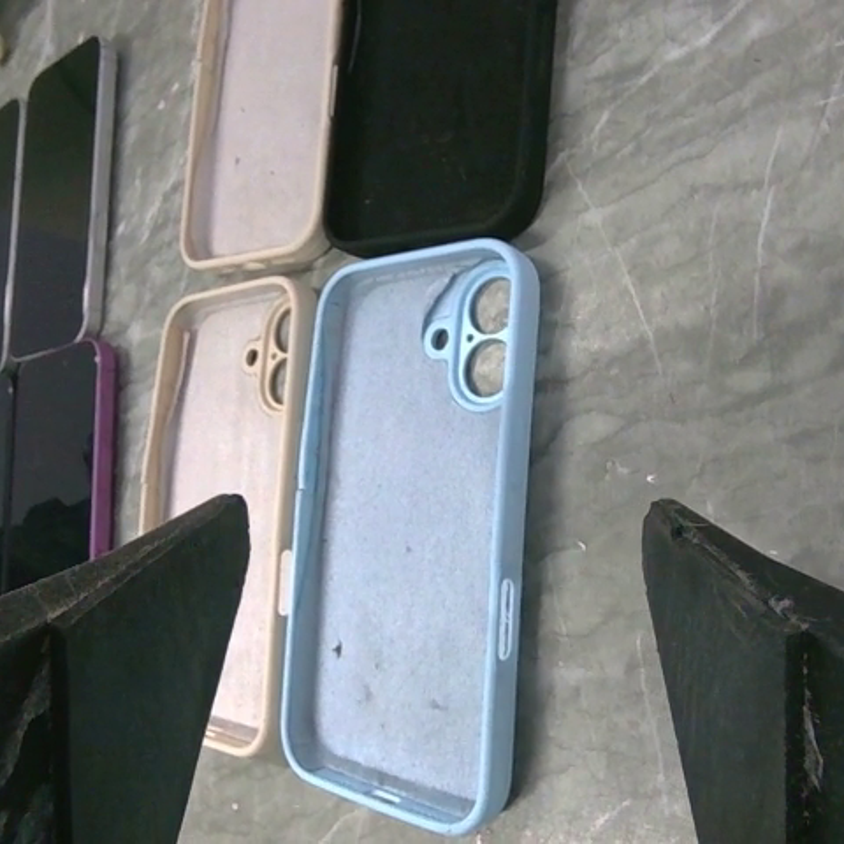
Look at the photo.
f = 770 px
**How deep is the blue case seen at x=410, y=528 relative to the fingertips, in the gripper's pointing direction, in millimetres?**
around 33 millimetres

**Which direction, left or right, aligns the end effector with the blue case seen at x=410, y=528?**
left

